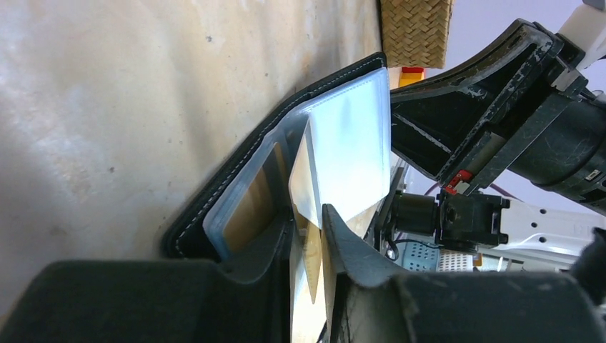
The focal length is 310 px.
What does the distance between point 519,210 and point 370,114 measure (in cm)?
33.8

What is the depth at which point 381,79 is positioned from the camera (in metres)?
0.171

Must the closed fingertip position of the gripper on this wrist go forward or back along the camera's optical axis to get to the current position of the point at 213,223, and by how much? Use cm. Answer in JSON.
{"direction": "back", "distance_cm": 4.4}

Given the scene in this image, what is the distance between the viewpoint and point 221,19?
0.103m

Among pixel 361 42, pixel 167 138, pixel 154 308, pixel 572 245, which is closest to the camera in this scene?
pixel 154 308

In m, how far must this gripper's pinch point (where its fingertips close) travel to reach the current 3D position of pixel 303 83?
0.069

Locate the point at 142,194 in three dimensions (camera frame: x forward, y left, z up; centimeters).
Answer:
(8.4, 4.5, -0.6)

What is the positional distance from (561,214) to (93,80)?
0.491m

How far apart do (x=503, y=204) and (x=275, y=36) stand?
15.80 inches

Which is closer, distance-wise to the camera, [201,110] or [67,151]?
[67,151]

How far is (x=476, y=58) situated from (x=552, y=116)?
59 millimetres

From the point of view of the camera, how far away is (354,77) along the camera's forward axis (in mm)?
170

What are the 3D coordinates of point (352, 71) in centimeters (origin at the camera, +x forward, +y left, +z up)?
(16.6, -2.4, 5.4)

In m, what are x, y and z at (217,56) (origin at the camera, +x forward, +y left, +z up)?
(0.104, 0.031, 0.039)

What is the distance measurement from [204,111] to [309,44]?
88 mm

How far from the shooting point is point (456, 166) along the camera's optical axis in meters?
0.198

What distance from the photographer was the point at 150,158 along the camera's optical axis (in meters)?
0.085

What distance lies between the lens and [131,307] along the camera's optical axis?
0.031 metres

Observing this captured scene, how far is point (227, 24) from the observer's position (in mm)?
107

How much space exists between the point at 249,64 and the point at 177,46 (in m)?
0.036

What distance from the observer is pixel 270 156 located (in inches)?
5.41

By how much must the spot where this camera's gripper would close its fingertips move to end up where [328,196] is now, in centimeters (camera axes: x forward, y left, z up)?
(3.3, -1.2, 0.5)

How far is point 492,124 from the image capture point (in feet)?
0.594

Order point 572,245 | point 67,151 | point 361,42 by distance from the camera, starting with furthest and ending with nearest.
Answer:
point 572,245 > point 361,42 > point 67,151

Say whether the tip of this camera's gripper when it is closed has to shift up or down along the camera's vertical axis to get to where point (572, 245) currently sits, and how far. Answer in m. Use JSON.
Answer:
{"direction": "down", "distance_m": 0.072}

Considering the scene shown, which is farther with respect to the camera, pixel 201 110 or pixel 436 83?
pixel 436 83

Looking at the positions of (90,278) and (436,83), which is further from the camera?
(436,83)
